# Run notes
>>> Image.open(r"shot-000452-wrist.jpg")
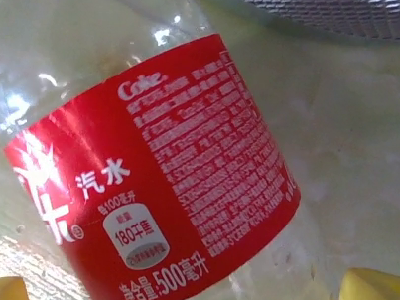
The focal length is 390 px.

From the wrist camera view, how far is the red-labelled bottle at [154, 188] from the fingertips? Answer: 3.0 centimeters
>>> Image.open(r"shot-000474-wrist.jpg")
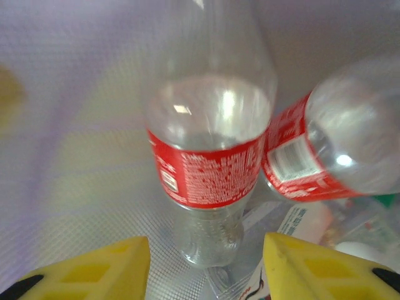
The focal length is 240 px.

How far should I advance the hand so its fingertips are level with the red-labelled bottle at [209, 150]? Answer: 2.3 centimeters
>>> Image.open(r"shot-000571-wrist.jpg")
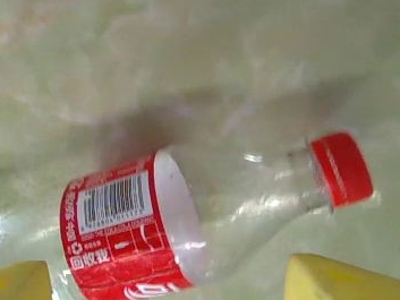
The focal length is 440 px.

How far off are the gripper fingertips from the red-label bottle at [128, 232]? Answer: 8.7 centimeters
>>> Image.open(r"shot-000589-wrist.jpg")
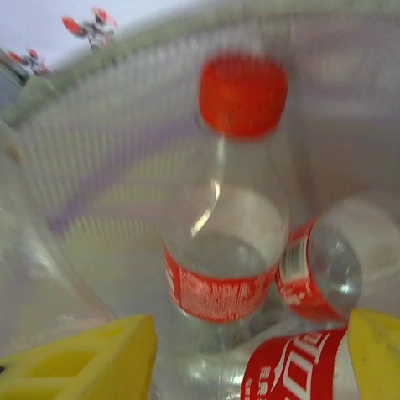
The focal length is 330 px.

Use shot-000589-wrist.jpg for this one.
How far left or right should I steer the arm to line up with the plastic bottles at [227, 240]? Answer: 1.0 centimeters to the left
